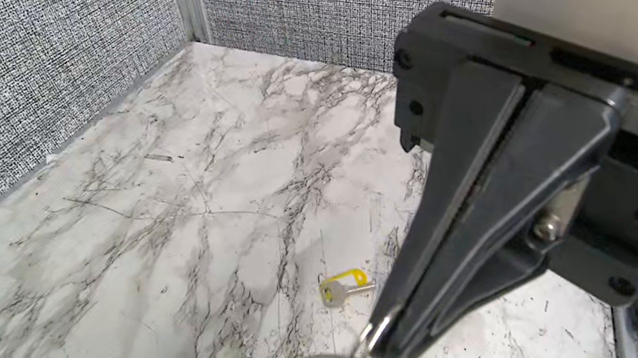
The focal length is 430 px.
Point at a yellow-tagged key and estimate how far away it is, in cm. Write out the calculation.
Position in the image: (343, 285)
Edges: (321, 297), (367, 276)
Size in pixels = √((367 − 321)² + (297 − 276)²) = 51 px
Real size ≈ 5.1 cm
Depth = focal length × real size ÷ size in pixels = 430 × 5.1 ÷ 51 = 43.0 cm
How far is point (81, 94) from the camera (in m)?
0.686
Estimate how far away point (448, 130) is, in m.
0.120
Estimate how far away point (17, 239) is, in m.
0.506
